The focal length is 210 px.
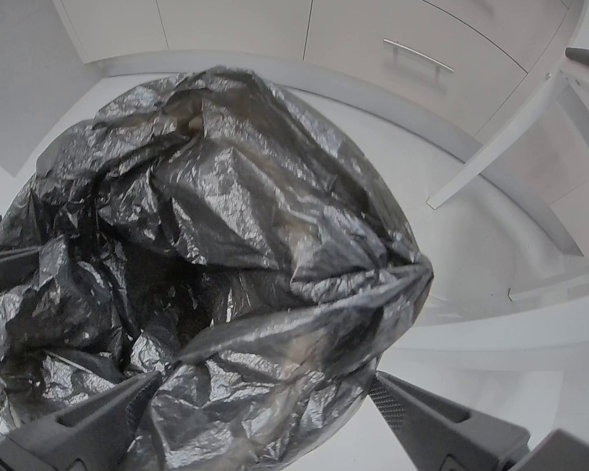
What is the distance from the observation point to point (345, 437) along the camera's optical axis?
245 mm

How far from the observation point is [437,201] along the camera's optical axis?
44.8 centimetres

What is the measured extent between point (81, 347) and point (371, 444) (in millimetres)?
421

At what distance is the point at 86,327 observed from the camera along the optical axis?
0.10 meters

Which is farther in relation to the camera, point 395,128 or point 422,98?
point 395,128

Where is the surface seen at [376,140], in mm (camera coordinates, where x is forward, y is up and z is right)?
(525, 245, 212)

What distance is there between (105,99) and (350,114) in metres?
0.77

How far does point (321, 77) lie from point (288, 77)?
0.300 ft

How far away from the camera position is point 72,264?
0.09 m

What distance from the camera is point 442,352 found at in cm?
33.0

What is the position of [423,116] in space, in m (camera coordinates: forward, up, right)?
(0.508, 0.323, 0.351)

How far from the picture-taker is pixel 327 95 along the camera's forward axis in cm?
56.6

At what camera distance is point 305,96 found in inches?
21.99

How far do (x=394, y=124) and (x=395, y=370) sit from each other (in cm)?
62.0

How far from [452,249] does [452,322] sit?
0.524ft

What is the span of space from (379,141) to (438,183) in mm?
182

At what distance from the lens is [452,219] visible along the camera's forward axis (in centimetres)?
46.5

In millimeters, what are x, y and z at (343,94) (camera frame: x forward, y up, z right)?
(546, 390, 144)

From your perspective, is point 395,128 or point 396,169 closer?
point 396,169

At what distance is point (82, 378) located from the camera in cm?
7.6
